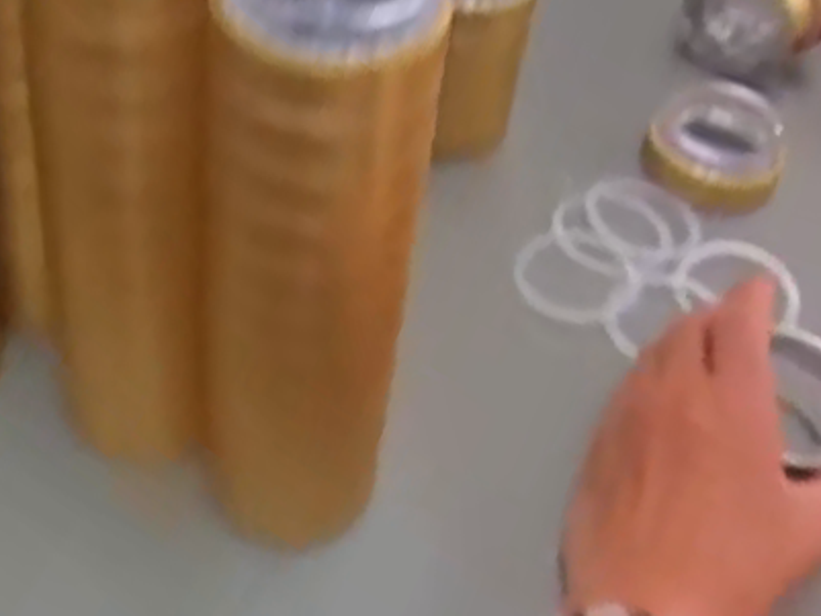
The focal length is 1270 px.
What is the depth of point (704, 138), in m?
0.653
